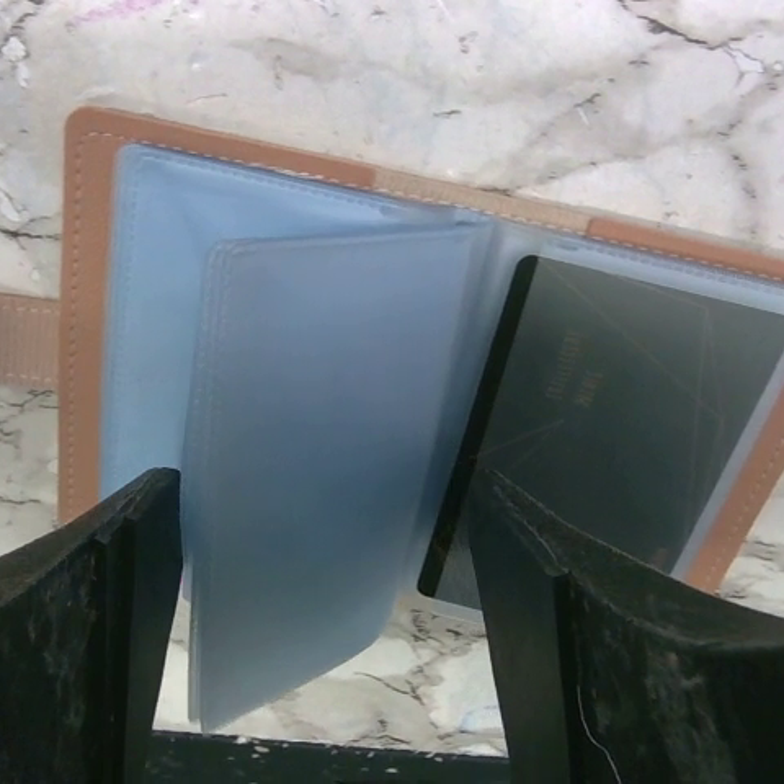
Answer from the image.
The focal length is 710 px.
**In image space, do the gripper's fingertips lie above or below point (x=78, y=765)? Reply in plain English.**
The gripper's fingertips appear above point (x=78, y=765) in the picture.

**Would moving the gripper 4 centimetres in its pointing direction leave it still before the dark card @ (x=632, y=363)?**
No.

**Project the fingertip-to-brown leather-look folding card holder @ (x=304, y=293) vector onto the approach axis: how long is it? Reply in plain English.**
1.7 centimetres more.

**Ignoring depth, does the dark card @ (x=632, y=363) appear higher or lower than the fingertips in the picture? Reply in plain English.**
The dark card @ (x=632, y=363) is higher in the picture.

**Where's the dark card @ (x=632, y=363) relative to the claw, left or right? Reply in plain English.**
Right, no doubt.

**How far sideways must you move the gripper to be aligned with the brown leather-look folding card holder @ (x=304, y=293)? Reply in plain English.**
For the brown leather-look folding card holder @ (x=304, y=293): 0.3 centimetres to the left.

